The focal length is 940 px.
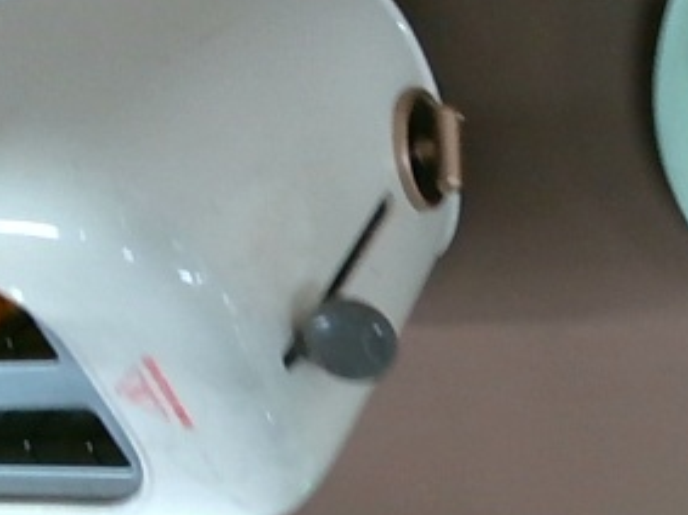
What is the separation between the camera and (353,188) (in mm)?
274

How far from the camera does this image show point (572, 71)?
32.5 cm

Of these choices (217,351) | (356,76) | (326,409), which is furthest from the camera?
(356,76)

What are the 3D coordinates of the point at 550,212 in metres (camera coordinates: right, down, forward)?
(0.080, -0.017, 0.360)

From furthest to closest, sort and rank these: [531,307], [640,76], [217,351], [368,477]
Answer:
[368,477], [531,307], [640,76], [217,351]

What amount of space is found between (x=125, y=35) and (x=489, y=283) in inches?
6.97

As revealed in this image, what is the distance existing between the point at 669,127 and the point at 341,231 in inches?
4.61

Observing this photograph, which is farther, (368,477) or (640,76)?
(368,477)

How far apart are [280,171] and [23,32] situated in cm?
11.7

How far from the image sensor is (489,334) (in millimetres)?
406

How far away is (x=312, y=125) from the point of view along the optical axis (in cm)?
26.5

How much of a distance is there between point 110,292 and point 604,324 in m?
0.225

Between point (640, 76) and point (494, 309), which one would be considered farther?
point (494, 309)

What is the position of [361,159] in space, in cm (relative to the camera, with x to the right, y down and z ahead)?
(0.6, -2.8, 28.1)

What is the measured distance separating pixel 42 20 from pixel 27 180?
112 millimetres

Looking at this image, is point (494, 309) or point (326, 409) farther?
point (494, 309)

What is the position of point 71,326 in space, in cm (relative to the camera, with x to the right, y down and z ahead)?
(-6.5, 1.7, 23.5)

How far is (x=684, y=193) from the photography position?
0.308 metres

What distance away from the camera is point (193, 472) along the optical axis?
0.837 ft

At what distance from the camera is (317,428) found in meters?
0.251

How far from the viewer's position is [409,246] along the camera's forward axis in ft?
1.015

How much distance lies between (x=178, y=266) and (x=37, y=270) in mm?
34

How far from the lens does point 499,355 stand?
41.1cm
